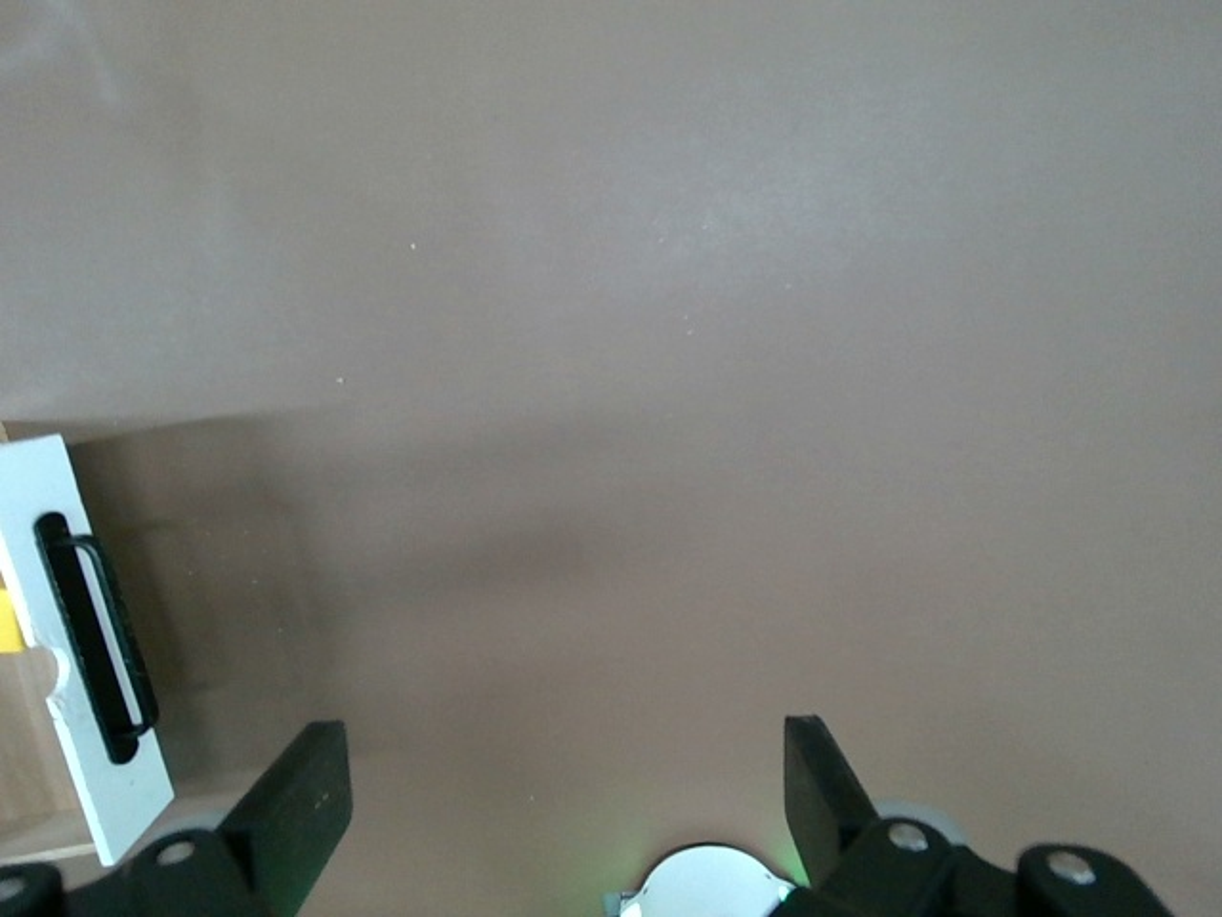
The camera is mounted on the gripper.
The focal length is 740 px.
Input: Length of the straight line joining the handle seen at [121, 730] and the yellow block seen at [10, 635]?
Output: It's about 0.108 m.
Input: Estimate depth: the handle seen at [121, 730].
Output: Estimated at 0.571 m.
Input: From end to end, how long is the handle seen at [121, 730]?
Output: About 0.193 m, I think.
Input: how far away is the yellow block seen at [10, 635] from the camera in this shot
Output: The depth is 0.529 m.
